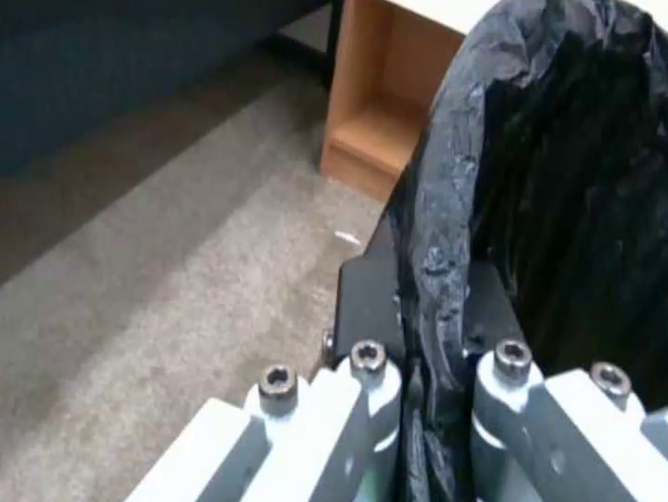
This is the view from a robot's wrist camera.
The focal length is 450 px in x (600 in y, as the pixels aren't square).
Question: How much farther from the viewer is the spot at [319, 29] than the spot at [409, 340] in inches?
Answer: 43.0 in.

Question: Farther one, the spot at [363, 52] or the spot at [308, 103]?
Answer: The spot at [308, 103].

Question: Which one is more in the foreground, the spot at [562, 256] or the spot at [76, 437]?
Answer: The spot at [562, 256].

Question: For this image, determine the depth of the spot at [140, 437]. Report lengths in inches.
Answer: 19.0 in.

